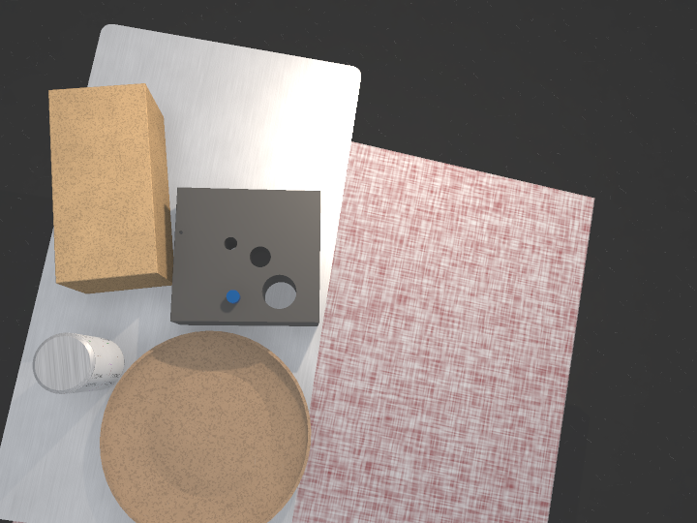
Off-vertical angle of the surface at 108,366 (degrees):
0
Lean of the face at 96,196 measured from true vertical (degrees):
90
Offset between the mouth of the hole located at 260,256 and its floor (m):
0.032
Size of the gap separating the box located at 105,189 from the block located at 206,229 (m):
0.009
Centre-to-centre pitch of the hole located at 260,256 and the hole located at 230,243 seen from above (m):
0.040
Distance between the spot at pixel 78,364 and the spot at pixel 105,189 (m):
0.203
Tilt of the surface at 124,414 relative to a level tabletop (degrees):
27
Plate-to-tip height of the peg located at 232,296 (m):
0.012
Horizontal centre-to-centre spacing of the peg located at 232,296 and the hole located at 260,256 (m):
0.059
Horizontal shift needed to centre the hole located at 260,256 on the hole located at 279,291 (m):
0.049
